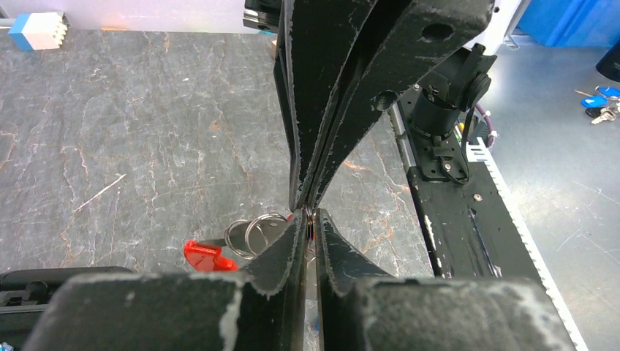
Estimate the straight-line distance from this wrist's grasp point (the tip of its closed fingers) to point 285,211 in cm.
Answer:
24.0

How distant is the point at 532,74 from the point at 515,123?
0.541 ft

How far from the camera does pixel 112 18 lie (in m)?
0.623

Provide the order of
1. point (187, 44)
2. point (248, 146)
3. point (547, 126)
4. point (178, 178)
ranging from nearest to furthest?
point (178, 178) < point (248, 146) < point (547, 126) < point (187, 44)

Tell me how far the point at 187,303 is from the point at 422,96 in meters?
0.453

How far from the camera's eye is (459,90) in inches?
14.43

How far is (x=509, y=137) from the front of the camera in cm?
48.8

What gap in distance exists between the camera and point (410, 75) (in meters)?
0.098

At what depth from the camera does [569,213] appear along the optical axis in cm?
40.8

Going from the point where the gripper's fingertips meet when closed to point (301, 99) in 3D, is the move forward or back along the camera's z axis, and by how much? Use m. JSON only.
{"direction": "back", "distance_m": 0.039}

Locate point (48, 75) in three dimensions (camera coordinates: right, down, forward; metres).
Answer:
(-0.427, -0.162, 0.502)

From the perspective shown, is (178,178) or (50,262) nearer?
(50,262)

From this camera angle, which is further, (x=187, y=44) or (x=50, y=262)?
(x=187, y=44)

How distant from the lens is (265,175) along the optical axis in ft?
1.363

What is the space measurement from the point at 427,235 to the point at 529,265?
0.118m

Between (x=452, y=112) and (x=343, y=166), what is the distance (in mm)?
162

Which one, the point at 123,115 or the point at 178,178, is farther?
the point at 123,115

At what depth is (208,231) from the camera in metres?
0.362

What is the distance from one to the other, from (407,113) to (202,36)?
1.356ft

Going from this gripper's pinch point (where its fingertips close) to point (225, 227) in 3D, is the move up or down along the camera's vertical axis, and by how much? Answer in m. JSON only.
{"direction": "down", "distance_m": 0.041}

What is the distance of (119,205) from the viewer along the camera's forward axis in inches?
14.70

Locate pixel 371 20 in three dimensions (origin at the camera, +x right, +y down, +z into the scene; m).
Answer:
(0.016, -0.044, 0.088)

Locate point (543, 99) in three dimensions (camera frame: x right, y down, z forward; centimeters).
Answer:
(40.2, -13.6, 55.1)

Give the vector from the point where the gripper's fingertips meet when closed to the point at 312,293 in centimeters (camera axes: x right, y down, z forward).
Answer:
(-0.1, 10.2, 17.7)

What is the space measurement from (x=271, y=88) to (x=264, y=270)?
1.561ft

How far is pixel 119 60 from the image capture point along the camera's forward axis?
53.9 centimetres

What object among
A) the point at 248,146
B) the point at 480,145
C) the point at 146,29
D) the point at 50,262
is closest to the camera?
the point at 50,262
